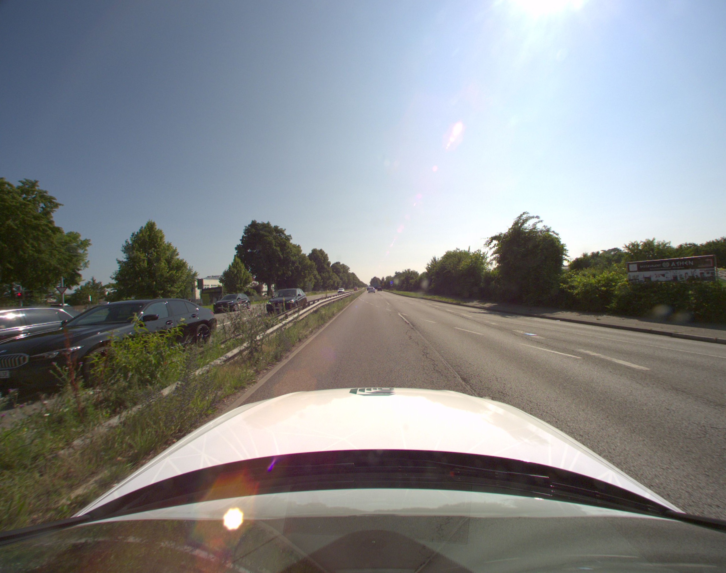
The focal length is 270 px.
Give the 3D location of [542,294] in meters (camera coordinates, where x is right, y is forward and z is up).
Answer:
(11.86, 18.49, -0.67)

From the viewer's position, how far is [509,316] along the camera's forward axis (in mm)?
14300

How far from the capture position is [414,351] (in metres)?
6.30

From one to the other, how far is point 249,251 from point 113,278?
105 feet

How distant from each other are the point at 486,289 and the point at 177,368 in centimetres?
2583

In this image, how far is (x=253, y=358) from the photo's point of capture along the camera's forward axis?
5.03 m

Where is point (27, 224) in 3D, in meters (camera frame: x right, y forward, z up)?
(-28.75, 22.93, 5.02)

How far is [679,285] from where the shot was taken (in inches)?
462

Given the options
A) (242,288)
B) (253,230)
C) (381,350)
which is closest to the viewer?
(381,350)

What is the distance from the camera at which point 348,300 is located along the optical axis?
27157 mm

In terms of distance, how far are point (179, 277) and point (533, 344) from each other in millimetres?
37454

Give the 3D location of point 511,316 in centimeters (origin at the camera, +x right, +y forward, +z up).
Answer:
(755, 1430, -167)

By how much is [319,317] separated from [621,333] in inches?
438

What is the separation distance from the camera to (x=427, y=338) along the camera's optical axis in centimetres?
789

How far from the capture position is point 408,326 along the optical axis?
10.4 metres

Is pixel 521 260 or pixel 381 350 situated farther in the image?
pixel 521 260

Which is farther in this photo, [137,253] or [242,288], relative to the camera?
[242,288]

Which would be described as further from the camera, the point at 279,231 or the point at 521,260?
the point at 279,231

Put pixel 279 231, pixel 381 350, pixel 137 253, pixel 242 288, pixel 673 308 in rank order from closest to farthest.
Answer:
pixel 381 350 → pixel 673 308 → pixel 137 253 → pixel 242 288 → pixel 279 231

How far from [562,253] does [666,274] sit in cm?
708

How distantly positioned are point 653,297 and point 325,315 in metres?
14.6

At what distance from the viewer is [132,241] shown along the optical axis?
102ft

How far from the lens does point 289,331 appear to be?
7.41m
